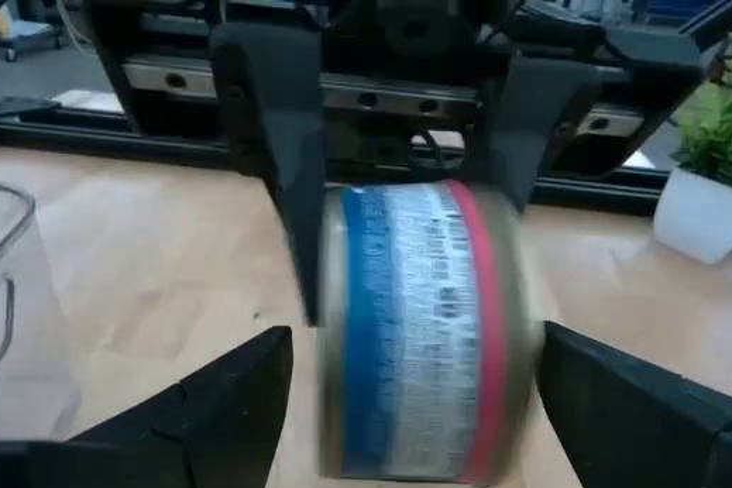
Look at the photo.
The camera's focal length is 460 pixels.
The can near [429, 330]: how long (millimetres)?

Probably 68 mm.

